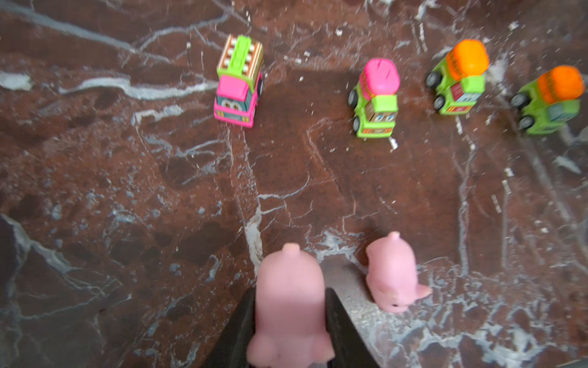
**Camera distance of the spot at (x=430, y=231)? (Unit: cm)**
17.0 cm

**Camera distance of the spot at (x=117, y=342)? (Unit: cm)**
12.5 cm

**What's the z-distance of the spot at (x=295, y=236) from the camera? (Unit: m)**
0.153 m

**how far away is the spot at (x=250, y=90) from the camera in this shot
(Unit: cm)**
14.7 cm

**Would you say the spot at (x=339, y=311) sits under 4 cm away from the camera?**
nope

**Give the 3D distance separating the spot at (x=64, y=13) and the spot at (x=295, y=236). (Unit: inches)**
9.7 in

